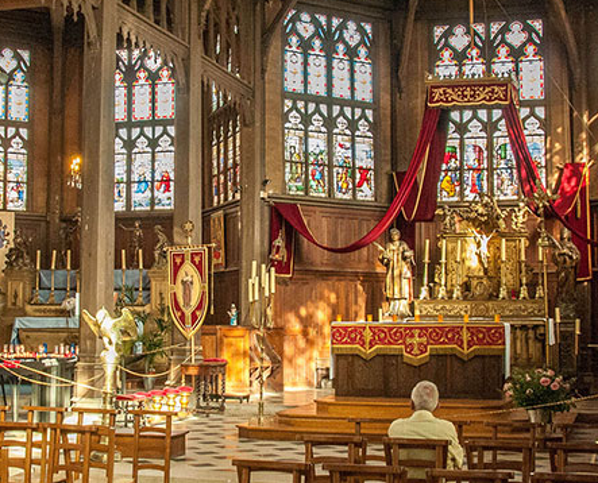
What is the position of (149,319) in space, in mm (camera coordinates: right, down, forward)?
(-2934, 1515, 20875)

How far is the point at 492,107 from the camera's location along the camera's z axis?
20.5 m

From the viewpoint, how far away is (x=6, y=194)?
85.1 feet

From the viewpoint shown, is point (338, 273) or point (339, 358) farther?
point (338, 273)

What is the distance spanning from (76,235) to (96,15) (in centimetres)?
1014

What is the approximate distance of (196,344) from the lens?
22.0 metres

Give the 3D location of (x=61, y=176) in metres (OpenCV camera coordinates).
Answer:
(-5.89, -1.62, 26.21)

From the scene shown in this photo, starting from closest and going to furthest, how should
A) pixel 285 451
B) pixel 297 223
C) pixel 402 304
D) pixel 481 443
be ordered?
pixel 481 443, pixel 285 451, pixel 402 304, pixel 297 223

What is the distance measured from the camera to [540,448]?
8.11 m

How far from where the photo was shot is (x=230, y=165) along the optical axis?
2444 centimetres

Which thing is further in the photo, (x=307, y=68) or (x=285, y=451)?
(x=307, y=68)

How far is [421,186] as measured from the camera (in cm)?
2309

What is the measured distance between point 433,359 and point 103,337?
4881 millimetres

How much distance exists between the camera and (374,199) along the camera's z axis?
25.6 meters

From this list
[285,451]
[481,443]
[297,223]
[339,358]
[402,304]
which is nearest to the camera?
[481,443]

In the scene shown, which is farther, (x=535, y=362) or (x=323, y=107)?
(x=323, y=107)

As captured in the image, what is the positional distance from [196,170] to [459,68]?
8876mm

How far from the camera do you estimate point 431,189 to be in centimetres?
2325

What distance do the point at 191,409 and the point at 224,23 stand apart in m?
8.53

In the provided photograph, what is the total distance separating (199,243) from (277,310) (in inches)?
120

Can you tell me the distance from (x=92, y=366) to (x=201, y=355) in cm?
528

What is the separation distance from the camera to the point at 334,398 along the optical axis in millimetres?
15893

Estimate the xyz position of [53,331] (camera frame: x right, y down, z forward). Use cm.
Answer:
(-491, 179, 2126)
